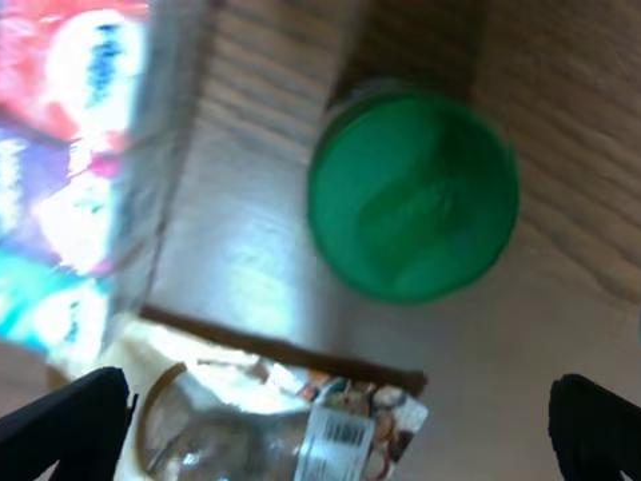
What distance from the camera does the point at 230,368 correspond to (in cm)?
25.2

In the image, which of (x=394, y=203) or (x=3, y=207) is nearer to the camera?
(x=394, y=203)

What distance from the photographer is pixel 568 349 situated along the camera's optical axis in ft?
0.82

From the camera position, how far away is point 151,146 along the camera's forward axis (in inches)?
6.86

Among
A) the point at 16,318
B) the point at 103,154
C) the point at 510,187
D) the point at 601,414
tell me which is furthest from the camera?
the point at 16,318

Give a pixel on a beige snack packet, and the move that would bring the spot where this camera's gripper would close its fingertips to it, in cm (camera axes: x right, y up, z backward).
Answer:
(271, 421), offset (-3.3, -7.6, -16.8)

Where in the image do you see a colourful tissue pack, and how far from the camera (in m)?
(38, 174), 0.158 m

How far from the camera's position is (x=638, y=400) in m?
0.27

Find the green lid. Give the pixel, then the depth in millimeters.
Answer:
[414,194], 130 millimeters

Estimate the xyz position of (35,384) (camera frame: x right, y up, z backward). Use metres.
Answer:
(-0.178, -0.090, -0.277)

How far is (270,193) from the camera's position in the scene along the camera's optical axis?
21.9 cm

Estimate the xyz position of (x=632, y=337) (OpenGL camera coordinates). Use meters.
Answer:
(0.184, -0.057, -0.245)

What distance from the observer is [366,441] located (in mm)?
262

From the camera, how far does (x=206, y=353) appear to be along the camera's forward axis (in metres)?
0.25

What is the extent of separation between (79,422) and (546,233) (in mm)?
218

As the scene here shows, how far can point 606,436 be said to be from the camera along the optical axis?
0.07 meters

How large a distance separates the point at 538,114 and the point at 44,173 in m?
0.21

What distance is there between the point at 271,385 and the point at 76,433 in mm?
180

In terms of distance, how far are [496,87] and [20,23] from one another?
0.18 meters
